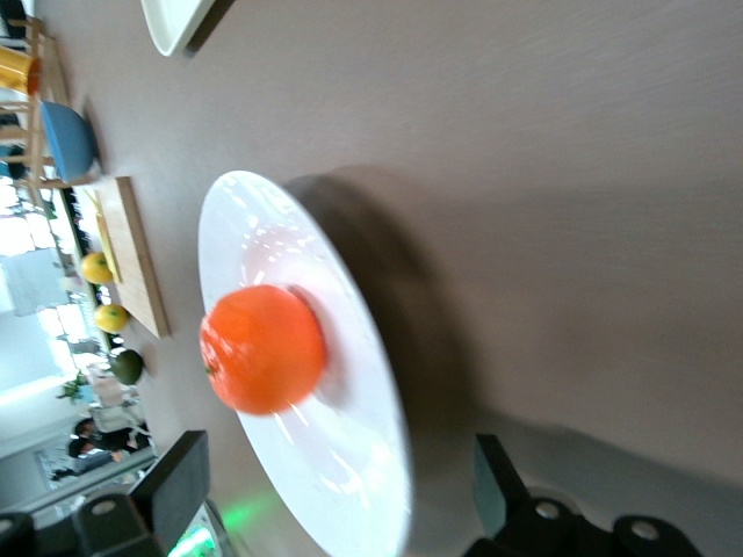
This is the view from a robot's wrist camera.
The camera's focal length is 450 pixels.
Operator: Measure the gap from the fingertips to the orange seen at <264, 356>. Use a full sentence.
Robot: The distance from the fingertips to the orange seen at <264, 356> is 8.2cm.
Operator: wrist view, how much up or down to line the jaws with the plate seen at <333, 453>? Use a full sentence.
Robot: In the gripper's frame, the plate seen at <333, 453> sits relative to its pointing line, up or down, at 5.6cm down.
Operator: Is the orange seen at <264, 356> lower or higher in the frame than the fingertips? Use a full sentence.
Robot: In the frame, the orange seen at <264, 356> appears higher than the fingertips.
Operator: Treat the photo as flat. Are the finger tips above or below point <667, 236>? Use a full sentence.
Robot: In the photo, the finger tips are below point <667, 236>.
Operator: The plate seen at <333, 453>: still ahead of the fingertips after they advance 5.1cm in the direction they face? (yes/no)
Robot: yes
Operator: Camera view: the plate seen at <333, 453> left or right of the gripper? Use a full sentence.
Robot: The lateral correction needed for the plate seen at <333, 453> is to the left.
